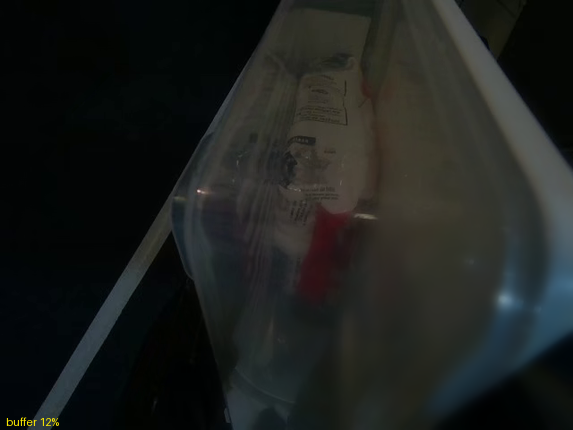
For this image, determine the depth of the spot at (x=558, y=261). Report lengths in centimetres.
9.7 centimetres
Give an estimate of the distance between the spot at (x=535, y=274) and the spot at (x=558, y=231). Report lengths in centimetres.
1.3 centimetres
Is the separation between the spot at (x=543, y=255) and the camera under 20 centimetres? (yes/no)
yes
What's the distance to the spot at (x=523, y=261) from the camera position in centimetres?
10.2 centimetres
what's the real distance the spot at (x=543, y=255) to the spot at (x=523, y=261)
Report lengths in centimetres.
0.5 centimetres
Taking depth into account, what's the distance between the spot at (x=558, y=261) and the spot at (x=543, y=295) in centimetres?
1.0 centimetres
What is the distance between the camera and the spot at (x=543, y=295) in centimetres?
9.8 centimetres
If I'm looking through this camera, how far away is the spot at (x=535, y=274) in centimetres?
9.9 centimetres
